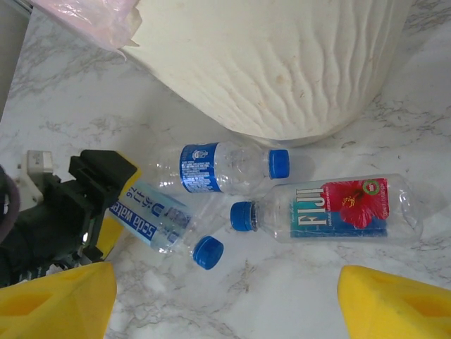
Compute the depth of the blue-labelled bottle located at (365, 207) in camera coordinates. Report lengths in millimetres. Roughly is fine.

223 millimeters

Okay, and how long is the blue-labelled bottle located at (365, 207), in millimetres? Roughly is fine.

162 millimeters

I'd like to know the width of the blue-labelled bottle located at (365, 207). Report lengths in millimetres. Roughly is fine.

49 millimeters

